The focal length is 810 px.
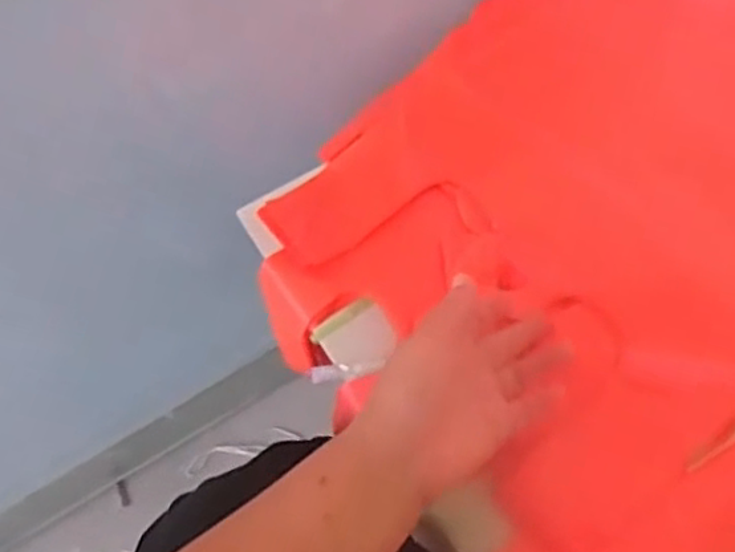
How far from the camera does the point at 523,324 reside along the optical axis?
0.544 m

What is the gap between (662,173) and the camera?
0.594 metres

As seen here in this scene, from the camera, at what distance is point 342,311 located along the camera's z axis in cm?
60.3

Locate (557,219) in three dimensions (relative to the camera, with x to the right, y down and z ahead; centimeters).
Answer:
(14.6, -4.2, 59.3)

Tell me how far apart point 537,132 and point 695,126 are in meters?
0.124

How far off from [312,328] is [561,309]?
182 mm

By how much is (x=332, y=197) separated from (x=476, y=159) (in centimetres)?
11.7

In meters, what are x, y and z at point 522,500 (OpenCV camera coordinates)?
(0.101, 0.144, 0.508)

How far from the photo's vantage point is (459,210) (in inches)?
24.25

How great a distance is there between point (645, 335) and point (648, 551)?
5.67 inches

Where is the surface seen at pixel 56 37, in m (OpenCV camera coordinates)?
(-0.235, -0.185, 0.670)

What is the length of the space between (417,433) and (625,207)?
0.265m

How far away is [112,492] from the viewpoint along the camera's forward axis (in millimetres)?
981

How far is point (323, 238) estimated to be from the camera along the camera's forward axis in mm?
624

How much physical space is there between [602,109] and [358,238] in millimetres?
221

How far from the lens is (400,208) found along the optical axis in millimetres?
627

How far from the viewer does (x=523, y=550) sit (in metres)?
0.502

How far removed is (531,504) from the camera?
50.6 cm
